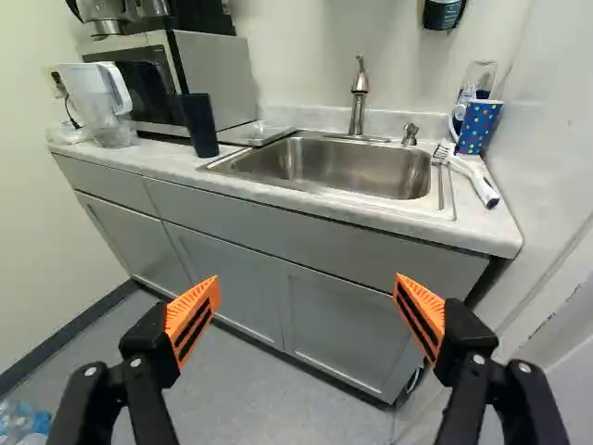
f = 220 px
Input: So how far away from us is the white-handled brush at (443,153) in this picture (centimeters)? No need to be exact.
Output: About 56 centimeters
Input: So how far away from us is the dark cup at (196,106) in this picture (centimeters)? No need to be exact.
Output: About 58 centimeters
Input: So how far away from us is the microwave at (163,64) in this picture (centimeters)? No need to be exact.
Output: About 65 centimeters
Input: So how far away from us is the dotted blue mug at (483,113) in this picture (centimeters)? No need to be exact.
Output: About 58 centimeters
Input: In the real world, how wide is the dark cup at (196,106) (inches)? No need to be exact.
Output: About 3 inches
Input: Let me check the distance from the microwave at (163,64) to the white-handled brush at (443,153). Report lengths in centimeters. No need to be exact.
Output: About 84 centimeters
